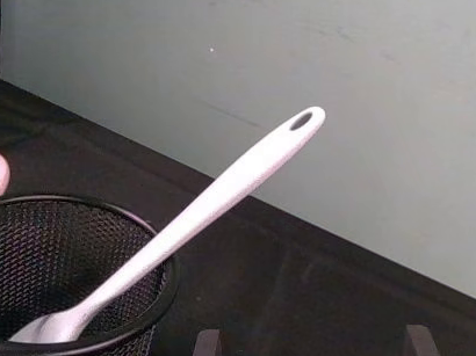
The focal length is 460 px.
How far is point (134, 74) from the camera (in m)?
0.797
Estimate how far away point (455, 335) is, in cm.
36.8
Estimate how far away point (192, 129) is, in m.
0.802
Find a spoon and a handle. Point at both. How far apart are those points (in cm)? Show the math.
Spoon: at (64, 325), depth ≈ 18.7 cm
Handle: at (275, 150), depth ≈ 18.5 cm
Offset in the image plane ≈ 11.3 cm
Depth offset = 18.7 - 18.5 = 0.2 cm
Total distance = √(offset in the image plane² + depth offset²) = √(11.3² + 0.2²) = 11.3 cm
